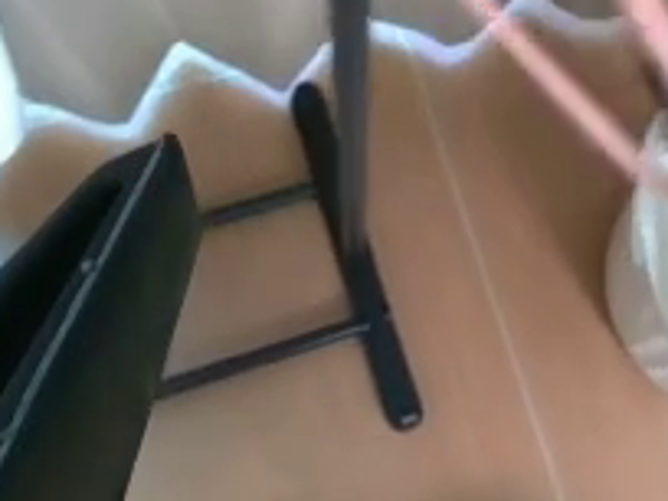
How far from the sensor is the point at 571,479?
116.8 centimetres

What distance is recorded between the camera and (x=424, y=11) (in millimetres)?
1192

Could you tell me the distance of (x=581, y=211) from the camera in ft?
4.06

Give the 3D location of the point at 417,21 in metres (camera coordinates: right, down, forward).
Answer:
(0.098, -0.259, 1.210)

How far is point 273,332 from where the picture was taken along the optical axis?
121.9cm

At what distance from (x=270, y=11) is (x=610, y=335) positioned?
518 mm

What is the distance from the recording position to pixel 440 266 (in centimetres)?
122.7

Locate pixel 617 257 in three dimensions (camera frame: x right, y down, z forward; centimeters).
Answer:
(30.1, 0.7, 110.7)

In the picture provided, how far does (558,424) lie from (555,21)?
19.12 inches

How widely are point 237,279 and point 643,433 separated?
48.5 cm

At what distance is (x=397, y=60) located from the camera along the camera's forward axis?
1287 millimetres

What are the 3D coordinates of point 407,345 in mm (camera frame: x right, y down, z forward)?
(87, 105, 1208)

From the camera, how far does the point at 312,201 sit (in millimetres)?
1251

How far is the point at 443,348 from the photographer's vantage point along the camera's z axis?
1205 mm

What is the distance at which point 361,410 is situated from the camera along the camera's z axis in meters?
1.20
